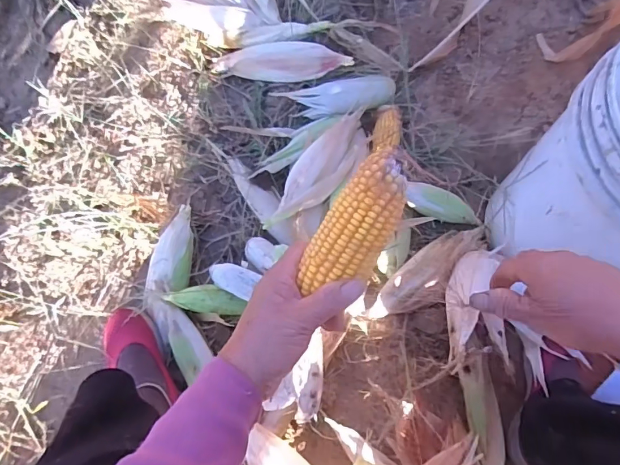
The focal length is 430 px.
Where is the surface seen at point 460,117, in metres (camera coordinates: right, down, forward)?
(0.298, -0.228, 0.854)

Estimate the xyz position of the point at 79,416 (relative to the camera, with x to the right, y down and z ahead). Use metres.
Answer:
(-0.261, 0.208, 0.487)

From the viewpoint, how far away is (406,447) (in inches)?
24.37

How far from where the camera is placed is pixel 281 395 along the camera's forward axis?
697 millimetres

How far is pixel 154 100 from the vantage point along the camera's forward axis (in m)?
0.870

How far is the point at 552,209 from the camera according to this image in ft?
1.961

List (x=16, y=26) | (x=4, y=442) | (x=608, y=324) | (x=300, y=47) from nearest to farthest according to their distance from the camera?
(x=608, y=324), (x=4, y=442), (x=300, y=47), (x=16, y=26)

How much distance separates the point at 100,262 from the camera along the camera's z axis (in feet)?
2.741

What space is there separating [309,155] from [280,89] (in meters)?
0.199

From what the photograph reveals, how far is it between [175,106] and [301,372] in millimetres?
572

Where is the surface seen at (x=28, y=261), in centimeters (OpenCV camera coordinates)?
(-53.4, 5.4, 81.5)

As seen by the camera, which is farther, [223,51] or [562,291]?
[223,51]

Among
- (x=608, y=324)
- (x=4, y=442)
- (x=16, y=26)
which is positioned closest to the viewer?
(x=608, y=324)

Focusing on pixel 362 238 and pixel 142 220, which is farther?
pixel 142 220

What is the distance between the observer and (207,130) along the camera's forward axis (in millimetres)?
852

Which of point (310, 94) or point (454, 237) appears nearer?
point (454, 237)

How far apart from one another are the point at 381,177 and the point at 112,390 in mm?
449

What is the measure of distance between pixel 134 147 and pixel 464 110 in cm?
65.9

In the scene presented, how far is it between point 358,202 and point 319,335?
44.1 centimetres

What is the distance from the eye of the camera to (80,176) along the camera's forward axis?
2.765ft

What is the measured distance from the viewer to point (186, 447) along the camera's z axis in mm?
283

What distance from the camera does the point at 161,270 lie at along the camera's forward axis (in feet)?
2.508

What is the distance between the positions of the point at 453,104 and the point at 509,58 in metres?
0.167
